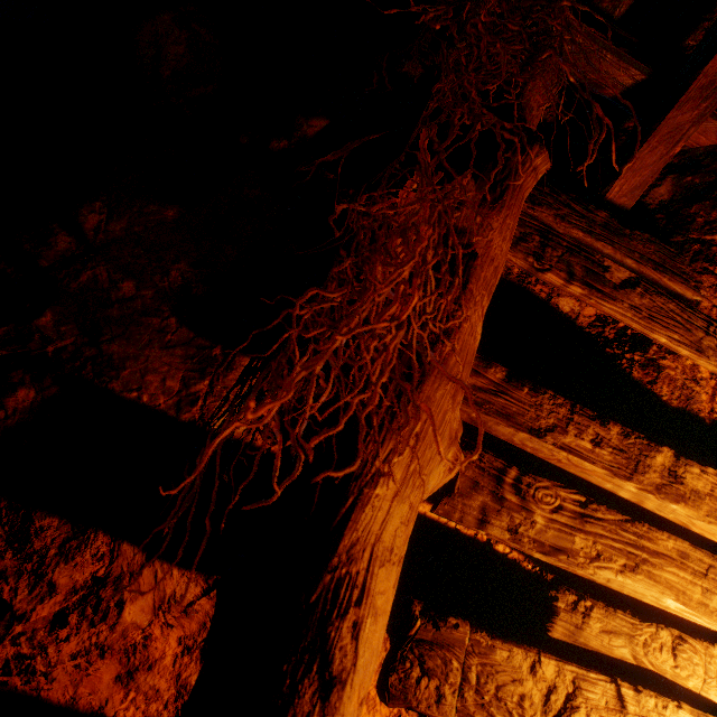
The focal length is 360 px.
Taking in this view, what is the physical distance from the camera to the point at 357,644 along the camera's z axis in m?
0.66

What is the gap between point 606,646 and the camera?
44.4 inches

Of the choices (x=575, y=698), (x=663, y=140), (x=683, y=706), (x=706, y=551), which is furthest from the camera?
(x=663, y=140)

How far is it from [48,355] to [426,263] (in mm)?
1387

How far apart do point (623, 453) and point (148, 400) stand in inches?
69.3

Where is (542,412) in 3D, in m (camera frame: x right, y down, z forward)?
(0.66, 0.19, 1.28)

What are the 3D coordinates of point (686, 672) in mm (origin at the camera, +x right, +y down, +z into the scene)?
(1070, 1026, 1171)

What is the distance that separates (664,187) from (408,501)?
6.99 ft

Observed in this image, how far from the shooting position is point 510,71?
0.86 meters

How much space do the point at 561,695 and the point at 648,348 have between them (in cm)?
142

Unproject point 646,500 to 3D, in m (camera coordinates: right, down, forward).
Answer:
(1.05, 0.52, 1.31)

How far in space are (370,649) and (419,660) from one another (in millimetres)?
431

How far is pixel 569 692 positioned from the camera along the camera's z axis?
1.06 m

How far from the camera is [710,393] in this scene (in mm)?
1689

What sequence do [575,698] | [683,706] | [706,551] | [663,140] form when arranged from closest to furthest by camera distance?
[575,698]
[683,706]
[706,551]
[663,140]

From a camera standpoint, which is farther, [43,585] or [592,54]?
[592,54]

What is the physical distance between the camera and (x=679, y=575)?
49.3 inches

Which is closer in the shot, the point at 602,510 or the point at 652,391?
the point at 602,510

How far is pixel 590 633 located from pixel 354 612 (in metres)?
0.95

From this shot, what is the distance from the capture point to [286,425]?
1.90ft

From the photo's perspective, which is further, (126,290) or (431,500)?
(431,500)

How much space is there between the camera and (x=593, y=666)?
143 centimetres

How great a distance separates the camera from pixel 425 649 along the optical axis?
0.99 metres
